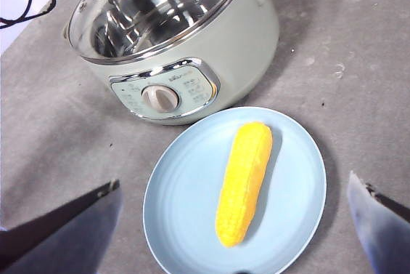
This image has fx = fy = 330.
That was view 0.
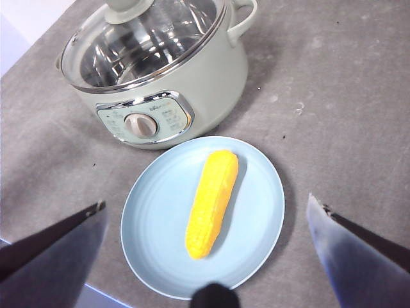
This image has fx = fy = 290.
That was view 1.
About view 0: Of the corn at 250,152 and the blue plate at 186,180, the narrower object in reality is the corn.
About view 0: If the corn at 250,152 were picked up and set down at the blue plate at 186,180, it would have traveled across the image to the left.
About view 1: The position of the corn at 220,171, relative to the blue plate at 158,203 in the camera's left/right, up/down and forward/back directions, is 79mm right, 45mm up and 39mm back.
